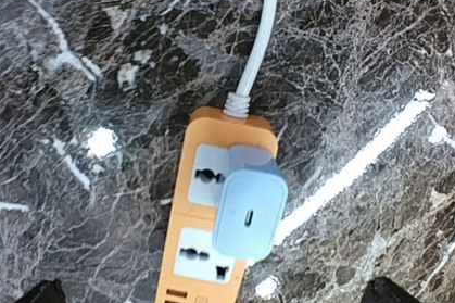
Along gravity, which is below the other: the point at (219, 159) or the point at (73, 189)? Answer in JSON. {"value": "point at (73, 189)"}
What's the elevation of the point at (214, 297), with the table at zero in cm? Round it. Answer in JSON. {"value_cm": 3}
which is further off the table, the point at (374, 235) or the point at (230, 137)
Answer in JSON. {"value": "point at (230, 137)"}
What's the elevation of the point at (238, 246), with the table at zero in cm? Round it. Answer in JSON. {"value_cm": 7}
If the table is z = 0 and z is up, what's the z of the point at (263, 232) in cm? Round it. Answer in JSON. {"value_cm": 7}
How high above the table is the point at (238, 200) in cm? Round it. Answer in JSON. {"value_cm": 7}
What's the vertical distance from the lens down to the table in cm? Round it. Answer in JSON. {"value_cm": 22}
